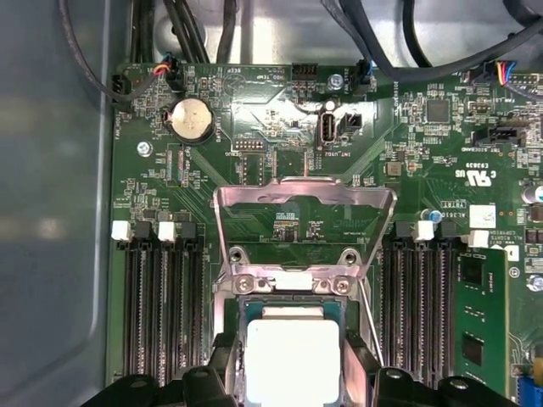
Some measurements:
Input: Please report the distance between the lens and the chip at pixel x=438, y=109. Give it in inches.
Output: Around 6.6 in
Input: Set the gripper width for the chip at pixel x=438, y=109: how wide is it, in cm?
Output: Around 1.1 cm
